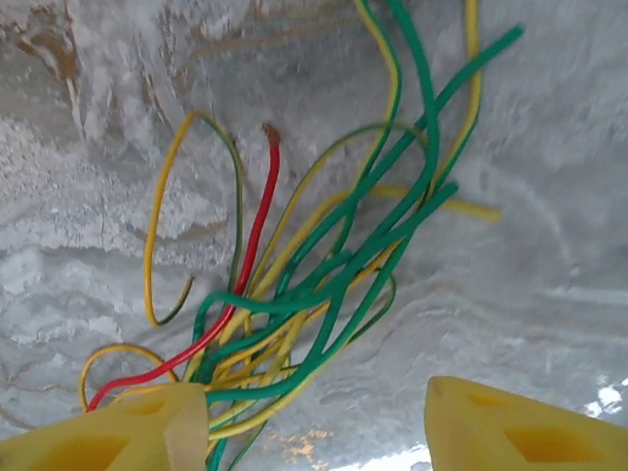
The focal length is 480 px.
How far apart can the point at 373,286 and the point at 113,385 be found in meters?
0.101

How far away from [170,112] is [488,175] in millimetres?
103

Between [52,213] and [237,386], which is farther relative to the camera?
[52,213]

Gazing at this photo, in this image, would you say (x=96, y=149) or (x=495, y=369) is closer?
(x=495, y=369)

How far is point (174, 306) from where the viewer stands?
0.166 metres

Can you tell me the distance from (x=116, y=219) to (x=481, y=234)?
0.404 feet

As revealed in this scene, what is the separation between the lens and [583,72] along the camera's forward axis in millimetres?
122

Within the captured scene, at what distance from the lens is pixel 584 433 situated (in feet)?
0.226

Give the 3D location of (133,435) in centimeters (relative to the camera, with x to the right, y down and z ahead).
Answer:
(-2.7, 3.0, 7.1)

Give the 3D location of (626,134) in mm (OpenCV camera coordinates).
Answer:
(80, -26, 121)

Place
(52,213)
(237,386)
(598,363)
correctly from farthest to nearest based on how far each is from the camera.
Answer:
(52,213) > (237,386) > (598,363)

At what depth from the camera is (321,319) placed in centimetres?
15.0

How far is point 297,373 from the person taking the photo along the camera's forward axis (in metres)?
0.131

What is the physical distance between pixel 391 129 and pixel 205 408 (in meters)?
0.090

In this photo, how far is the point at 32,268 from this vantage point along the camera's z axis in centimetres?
18.3

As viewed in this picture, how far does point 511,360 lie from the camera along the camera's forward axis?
0.446 feet

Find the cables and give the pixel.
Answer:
(321, 284)

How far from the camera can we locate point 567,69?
0.403ft
